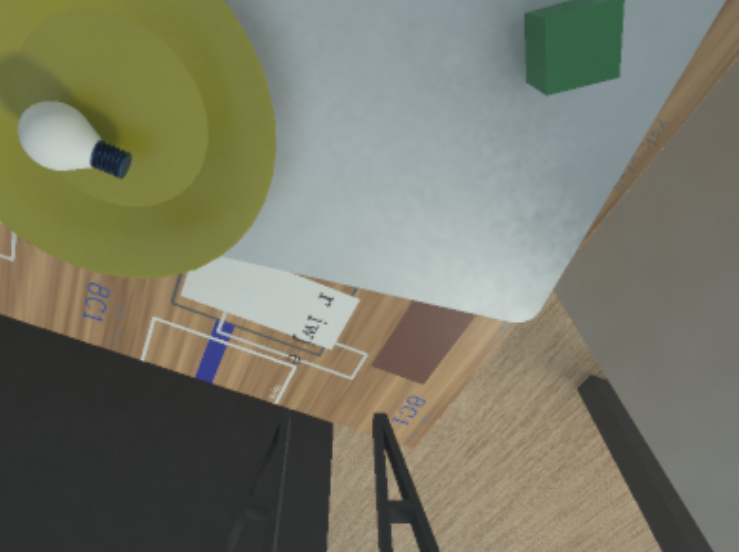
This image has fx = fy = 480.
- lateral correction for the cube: right
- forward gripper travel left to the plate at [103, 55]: 14.9 centimeters
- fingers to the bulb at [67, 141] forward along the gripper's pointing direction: 12.2 centimeters
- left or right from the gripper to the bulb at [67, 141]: left
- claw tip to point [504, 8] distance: 18.7 centimeters
